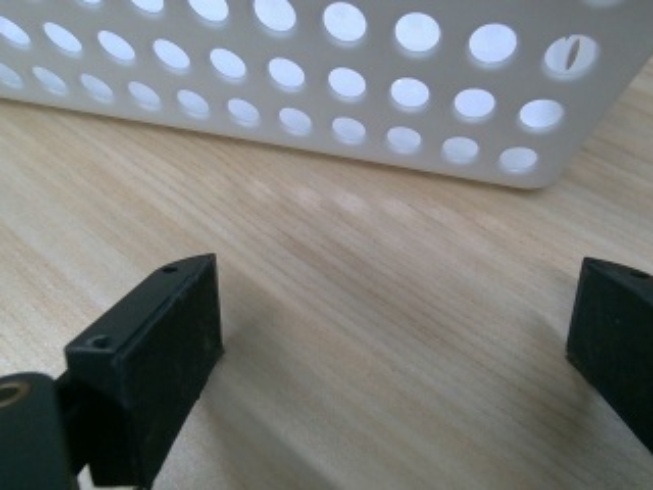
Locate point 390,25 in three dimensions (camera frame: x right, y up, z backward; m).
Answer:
(0.012, 0.040, -0.080)

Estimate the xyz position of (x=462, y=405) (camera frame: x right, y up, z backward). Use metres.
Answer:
(0.030, -0.035, -0.097)

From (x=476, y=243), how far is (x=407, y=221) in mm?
19

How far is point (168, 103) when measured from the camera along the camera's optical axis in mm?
127

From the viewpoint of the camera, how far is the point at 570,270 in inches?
4.33

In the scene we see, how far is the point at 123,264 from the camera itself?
0.386ft

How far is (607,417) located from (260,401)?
0.251 feet

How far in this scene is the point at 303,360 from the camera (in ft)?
0.338

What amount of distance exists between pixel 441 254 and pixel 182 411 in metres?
0.071

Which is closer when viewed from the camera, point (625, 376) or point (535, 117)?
point (625, 376)

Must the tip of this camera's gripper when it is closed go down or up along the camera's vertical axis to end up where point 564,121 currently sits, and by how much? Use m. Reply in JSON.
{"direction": "up", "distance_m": 0.034}

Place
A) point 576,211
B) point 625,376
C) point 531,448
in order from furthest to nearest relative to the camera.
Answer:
point 576,211, point 531,448, point 625,376

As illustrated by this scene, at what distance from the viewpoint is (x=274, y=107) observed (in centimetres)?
11.7

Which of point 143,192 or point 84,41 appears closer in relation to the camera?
point 84,41

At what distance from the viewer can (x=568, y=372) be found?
0.323 ft

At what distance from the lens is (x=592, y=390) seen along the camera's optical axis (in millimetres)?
96

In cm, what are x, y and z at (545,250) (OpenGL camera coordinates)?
(5.7, -0.1, -11.3)

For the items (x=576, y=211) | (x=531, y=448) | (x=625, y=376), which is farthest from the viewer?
(x=576, y=211)

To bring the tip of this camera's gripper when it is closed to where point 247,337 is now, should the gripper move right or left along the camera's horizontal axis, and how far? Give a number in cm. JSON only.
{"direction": "left", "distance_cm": 3.3}

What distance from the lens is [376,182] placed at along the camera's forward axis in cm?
12.5

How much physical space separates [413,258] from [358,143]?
0.114ft

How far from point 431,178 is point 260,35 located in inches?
2.34

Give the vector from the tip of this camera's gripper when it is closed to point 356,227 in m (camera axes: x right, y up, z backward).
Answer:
(-0.007, 0.011, -0.007)

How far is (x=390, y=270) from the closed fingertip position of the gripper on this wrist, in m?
0.002

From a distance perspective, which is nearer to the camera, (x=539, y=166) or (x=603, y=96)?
(x=603, y=96)

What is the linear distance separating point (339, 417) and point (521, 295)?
2.09 inches

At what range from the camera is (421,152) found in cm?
11.6
